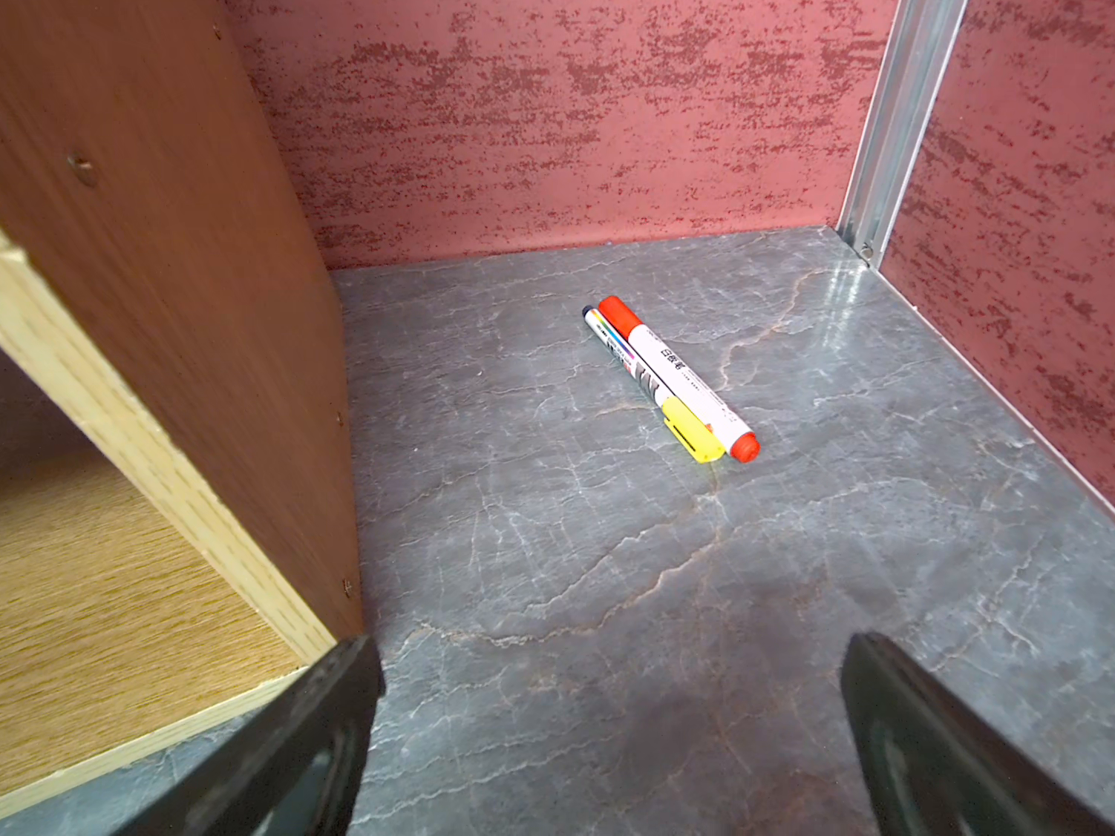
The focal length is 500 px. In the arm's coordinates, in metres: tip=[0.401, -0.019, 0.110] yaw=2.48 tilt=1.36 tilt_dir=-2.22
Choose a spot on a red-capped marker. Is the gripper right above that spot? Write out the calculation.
Red-capped marker: at (684, 383)
Going straight down, the gripper lands at: (623, 818)
Error right in the picture: about 0.038 m
Error up in the picture: about 0.173 m
Picture right, in the arm's axes = (cos(yaw), sin(yaw)) = (cos(2.48), sin(2.48)) = (-0.789, 0.614)
Picture up, in the arm's axes = (-sin(yaw), cos(yaw)) = (-0.614, -0.789)
Move = error right * picture right + error up * picture up = 0.038 * (-0.789, 0.614) + 0.173 * (-0.614, -0.789) = (-0.136, -0.113) m
Goal = tip + move = (0.401, -0.019) + (-0.136, -0.113) = (0.265, -0.132) m
Distance to move = sqrt((-0.136)^2 + (-0.113)^2) = 0.177 m
Lined up (within 0.02 m)? 0.177 >= 0.02, so no
